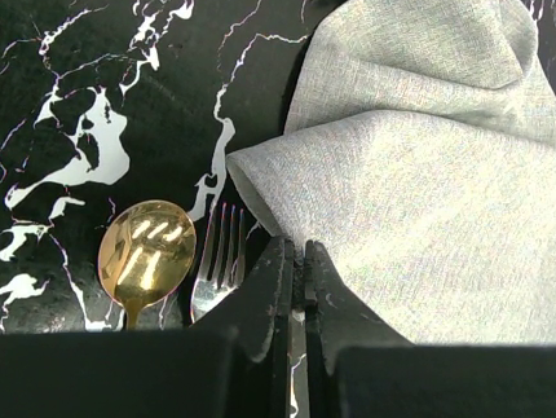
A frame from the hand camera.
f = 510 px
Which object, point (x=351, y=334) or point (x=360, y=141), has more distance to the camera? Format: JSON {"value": "point (x=360, y=141)"}
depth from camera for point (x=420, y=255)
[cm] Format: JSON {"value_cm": 32.0}
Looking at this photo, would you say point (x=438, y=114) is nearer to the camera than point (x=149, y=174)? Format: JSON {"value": false}
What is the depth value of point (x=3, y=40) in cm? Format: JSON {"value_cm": 18.9}
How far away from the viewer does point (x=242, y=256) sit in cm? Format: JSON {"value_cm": 25.2}
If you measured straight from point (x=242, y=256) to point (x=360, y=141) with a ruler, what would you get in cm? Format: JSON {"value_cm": 8.1}
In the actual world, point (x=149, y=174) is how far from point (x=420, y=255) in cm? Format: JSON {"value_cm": 18.2}
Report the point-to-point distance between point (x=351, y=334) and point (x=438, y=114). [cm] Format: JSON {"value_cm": 24.7}
